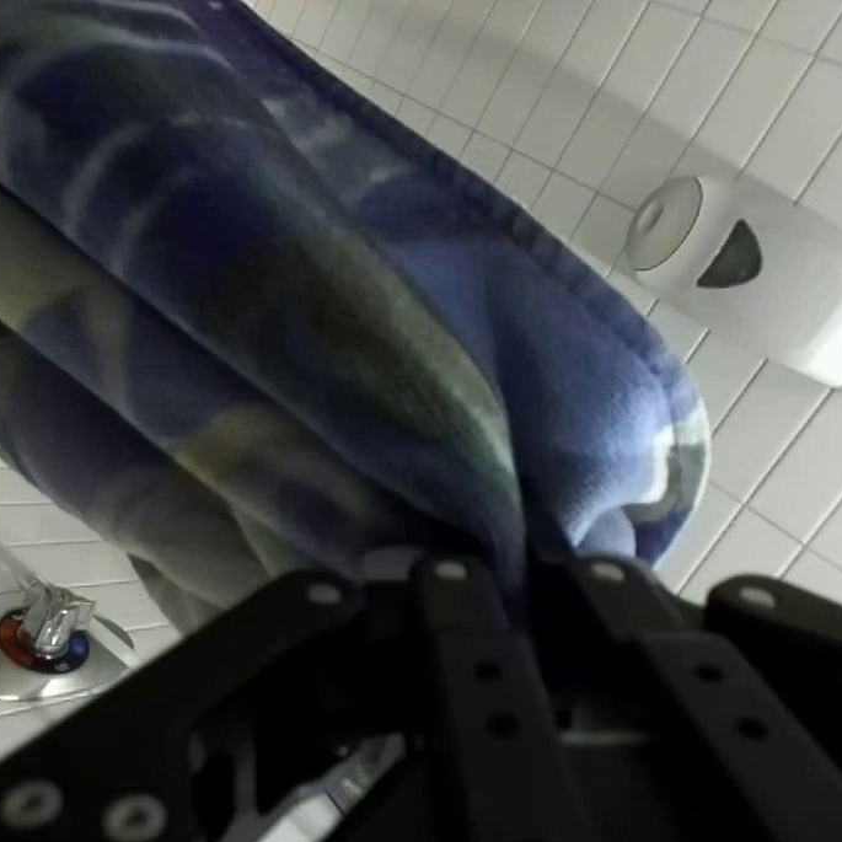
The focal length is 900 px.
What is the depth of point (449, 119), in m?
1.352
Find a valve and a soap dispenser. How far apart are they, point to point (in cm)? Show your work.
Valve: at (44, 641), depth ≈ 83.7 cm
Soap dispenser: at (777, 282), depth ≈ 90.8 cm
Offset in the image plane ≈ 79.6 cm
Depth offset = 90.8 − 83.7 = 7.1 cm
Distance = √(offset in the image plane² + depth offset²) = √(79.6² + 7.1²) = 79.9 cm
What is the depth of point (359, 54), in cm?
149.8
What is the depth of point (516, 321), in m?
0.157
